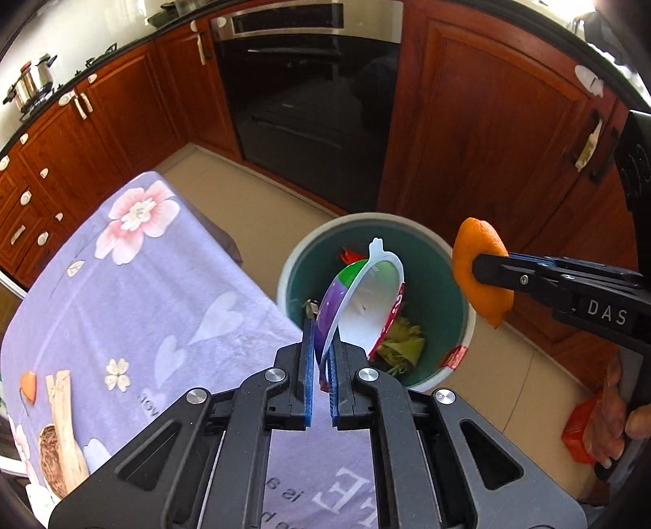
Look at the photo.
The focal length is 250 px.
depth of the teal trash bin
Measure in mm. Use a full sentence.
The camera is separated from the teal trash bin by 339 millimeters.
